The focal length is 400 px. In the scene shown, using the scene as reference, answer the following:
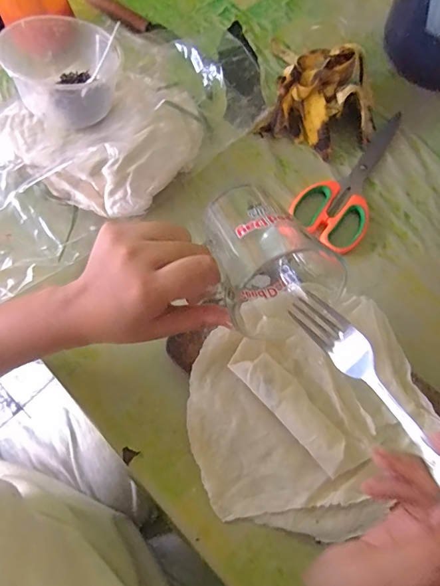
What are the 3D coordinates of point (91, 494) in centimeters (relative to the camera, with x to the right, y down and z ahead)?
(-14.2, 22.2, 43.8)

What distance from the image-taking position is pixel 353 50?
0.432 metres

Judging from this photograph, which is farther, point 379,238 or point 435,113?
point 435,113

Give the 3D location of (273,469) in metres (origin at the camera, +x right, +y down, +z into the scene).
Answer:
(0.042, 0.139, 0.314)

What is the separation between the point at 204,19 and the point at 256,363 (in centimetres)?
44.4

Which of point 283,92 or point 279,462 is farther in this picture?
point 283,92

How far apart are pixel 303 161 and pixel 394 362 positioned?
0.232 metres

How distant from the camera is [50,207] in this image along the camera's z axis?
401 millimetres

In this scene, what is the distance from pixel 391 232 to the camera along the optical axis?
1.341 ft

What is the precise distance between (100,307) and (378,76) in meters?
0.433

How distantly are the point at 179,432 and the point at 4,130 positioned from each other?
0.333m

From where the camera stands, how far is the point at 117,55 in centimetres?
37.4

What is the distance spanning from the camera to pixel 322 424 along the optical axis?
31.1cm

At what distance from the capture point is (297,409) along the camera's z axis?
0.314 meters

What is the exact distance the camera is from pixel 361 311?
1.150ft

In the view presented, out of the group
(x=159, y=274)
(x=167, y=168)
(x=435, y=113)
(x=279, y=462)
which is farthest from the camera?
(x=435, y=113)

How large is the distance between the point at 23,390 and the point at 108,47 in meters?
0.963

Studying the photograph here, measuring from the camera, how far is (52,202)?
40.0 cm

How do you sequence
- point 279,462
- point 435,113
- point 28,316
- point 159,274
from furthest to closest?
1. point 435,113
2. point 279,462
3. point 28,316
4. point 159,274

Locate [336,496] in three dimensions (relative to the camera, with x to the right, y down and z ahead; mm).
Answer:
(89, 155, 303)

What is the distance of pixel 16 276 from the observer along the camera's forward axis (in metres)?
0.366

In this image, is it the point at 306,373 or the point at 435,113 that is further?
the point at 435,113

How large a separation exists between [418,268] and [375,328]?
104 millimetres
